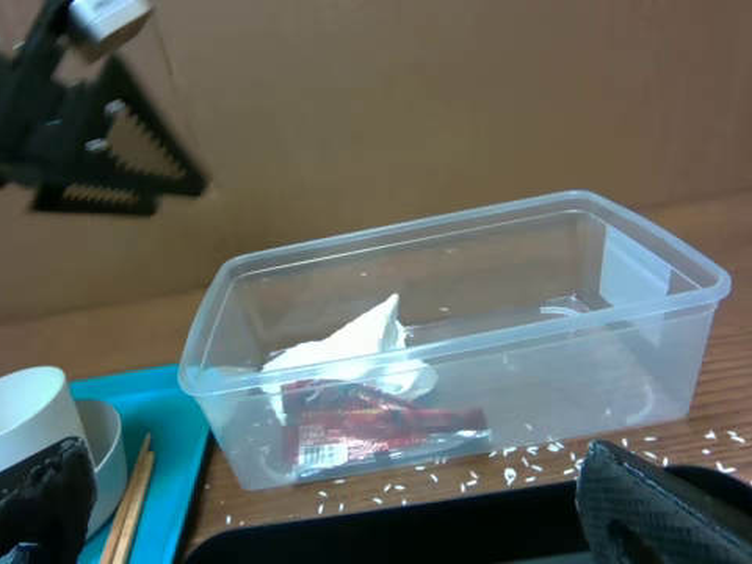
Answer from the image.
| gap fingertips the small white cup seen at (27, 422) | 10.7 in. |
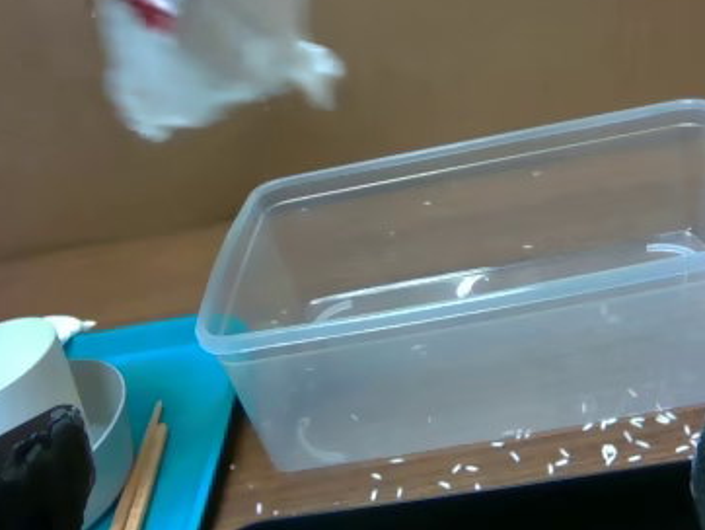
| gap fingertips the small white cup seen at (16, 361) | 12.2 in. |
